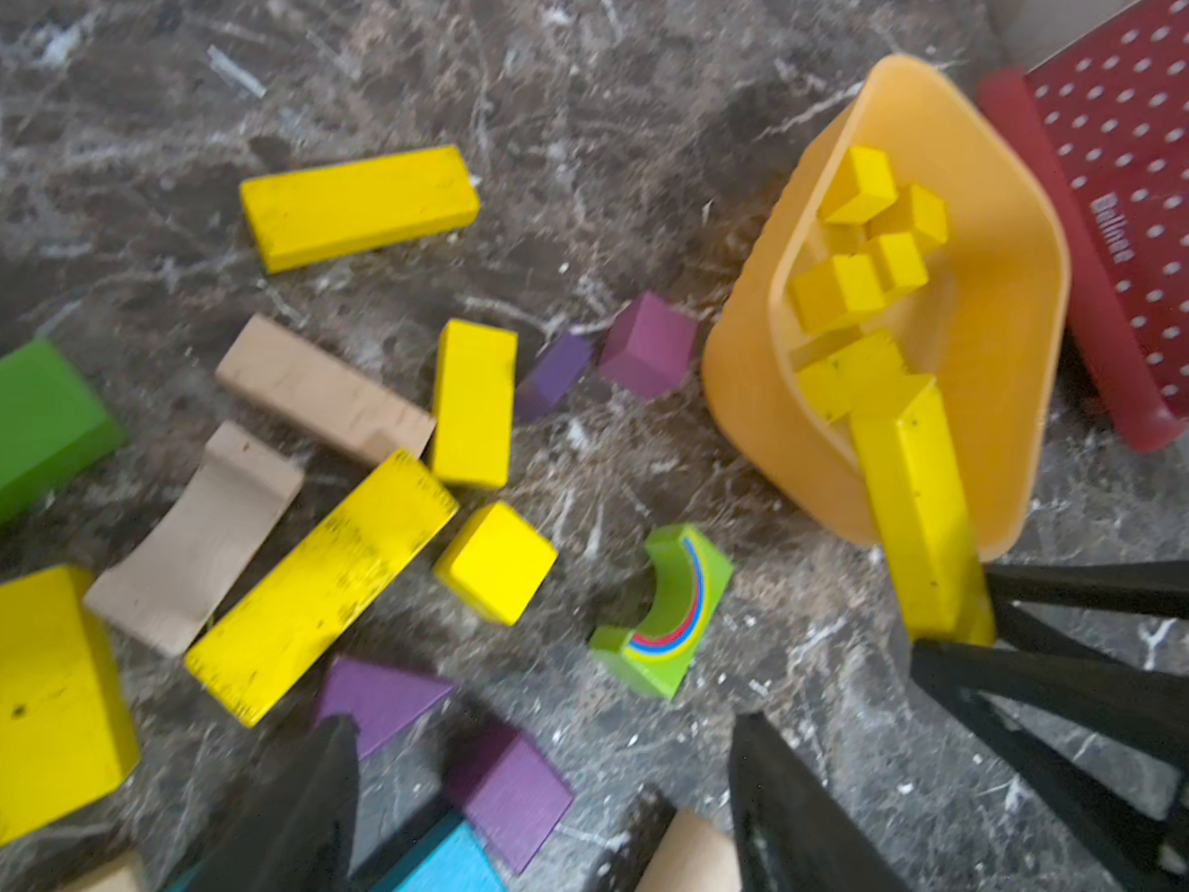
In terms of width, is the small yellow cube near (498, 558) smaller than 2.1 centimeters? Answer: nope
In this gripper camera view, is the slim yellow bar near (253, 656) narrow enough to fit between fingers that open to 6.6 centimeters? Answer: yep
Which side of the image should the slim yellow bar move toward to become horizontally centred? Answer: right
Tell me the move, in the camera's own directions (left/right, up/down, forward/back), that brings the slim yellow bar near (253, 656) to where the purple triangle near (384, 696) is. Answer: 4.1 centimeters to the right, then 1.2 centimeters down, then 0.0 centimeters forward
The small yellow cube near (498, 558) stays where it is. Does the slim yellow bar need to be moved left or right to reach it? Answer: right
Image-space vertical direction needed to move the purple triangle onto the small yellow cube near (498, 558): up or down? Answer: up
